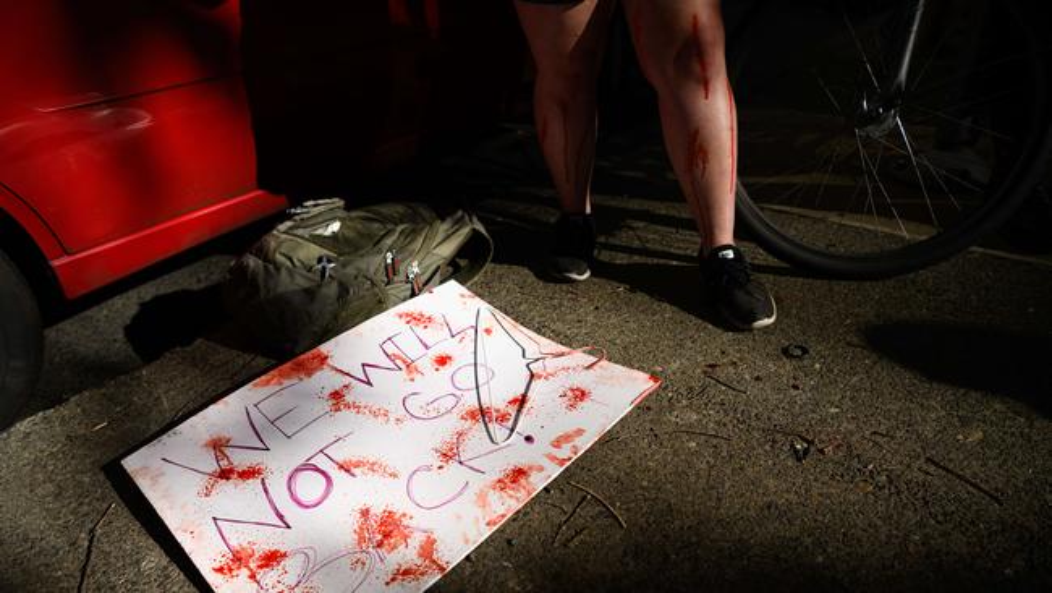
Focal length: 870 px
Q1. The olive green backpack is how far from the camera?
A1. The distance from the camera to the olive green backpack is 1.51 meters.

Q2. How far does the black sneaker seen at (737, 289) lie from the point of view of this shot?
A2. The camera is separated from the black sneaker seen at (737, 289) by 1.54 meters.

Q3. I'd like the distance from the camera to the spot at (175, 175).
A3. The z-distance from the camera to the spot at (175, 175) is 1.48 meters.

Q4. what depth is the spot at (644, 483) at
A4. Looking through the camera, the spot at (644, 483) is about 1.26 meters away.

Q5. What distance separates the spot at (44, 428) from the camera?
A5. The spot at (44, 428) appears at a camera distance of 1.40 meters.

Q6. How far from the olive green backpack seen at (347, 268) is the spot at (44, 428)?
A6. The distance separating the spot at (44, 428) and the olive green backpack seen at (347, 268) is roughly 0.55 meters.

